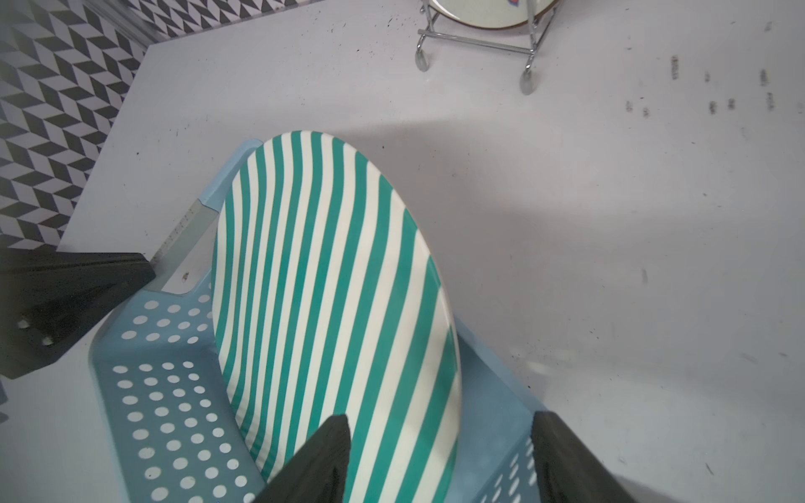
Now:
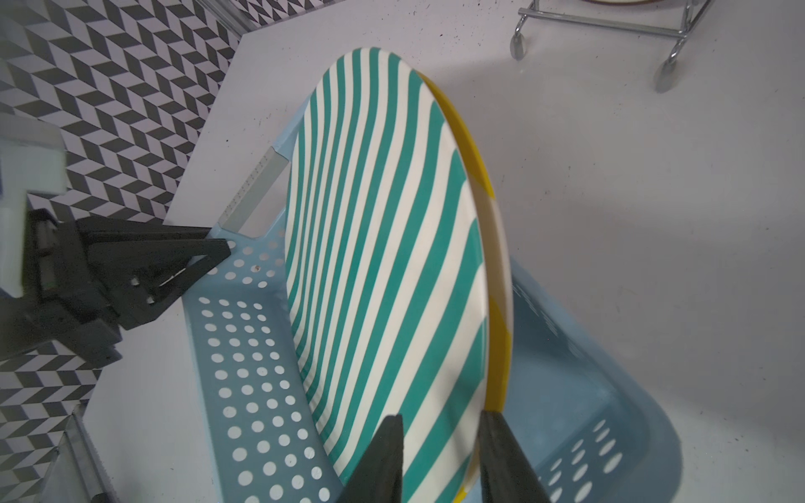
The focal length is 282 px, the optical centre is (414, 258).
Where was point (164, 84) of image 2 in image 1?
[51, 94]
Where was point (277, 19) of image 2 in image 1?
[189, 31]
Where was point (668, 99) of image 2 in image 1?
[532, 99]
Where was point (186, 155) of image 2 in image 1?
[84, 172]
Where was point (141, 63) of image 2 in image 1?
[18, 72]
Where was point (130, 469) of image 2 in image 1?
out of view
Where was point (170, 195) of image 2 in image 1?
[64, 218]
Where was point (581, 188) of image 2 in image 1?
[479, 170]
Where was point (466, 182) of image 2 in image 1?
moved
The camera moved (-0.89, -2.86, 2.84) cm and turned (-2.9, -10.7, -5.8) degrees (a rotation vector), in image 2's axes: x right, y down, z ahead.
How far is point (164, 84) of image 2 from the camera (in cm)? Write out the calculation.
Match in image 1: (51, 94)
Lens distortion: small, but non-square pixels can throw off triangulation
Depth ≈ 50.5 cm
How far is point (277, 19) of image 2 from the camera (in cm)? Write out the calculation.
Match in image 1: (189, 31)
Lens distortion: small, but non-square pixels can throw off triangulation
Depth ≈ 50.8 cm
